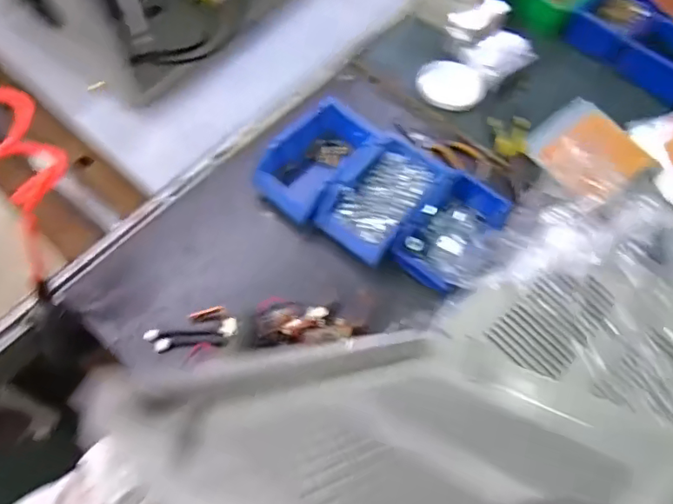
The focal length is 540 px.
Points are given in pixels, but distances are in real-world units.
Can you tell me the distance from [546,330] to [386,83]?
0.498 metres

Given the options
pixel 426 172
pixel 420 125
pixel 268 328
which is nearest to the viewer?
pixel 268 328

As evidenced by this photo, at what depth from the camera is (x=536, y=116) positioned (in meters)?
0.970

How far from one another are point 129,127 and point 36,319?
351mm

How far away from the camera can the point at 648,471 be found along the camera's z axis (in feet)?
2.029

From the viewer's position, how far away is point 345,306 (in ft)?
2.607

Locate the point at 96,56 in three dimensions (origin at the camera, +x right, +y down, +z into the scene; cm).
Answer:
(-37.4, -30.3, 84.6)

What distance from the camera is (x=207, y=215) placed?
2.722 feet

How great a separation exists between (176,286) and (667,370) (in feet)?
2.111

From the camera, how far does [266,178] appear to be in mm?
834

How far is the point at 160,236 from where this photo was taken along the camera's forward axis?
81.9cm

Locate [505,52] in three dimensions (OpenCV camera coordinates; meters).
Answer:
(0.286, -0.337, 0.920)

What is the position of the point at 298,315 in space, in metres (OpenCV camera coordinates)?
(-0.052, 0.086, 0.744)

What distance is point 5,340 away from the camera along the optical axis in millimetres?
750

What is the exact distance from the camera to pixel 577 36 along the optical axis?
952mm

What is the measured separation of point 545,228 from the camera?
0.692 m

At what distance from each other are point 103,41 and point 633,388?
863 millimetres

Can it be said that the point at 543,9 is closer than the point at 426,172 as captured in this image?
No

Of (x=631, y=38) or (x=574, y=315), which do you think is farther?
(x=631, y=38)

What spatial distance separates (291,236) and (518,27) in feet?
1.858

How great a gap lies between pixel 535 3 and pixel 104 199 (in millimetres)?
874

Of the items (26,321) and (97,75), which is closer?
(26,321)

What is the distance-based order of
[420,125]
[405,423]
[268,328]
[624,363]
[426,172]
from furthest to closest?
[420,125] > [426,172] > [268,328] > [624,363] > [405,423]
